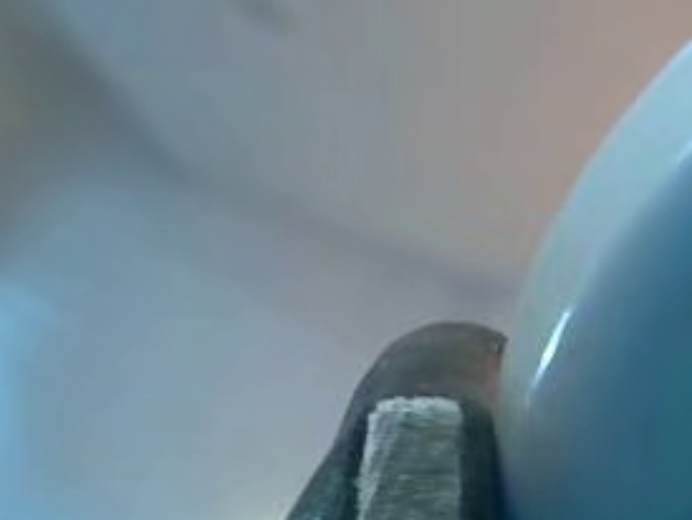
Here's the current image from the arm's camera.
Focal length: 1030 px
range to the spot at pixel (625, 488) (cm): 6.4
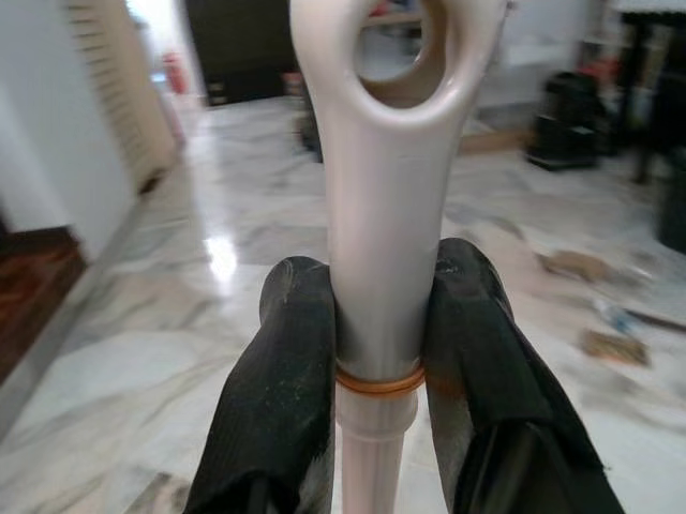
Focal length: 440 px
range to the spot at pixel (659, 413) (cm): 92.0
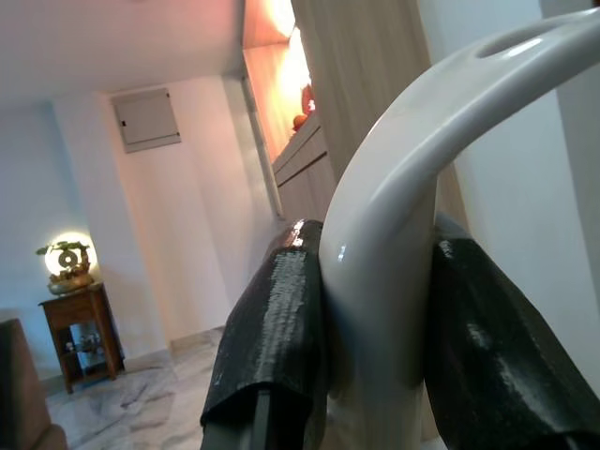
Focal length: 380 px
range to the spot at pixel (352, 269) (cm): 6.3
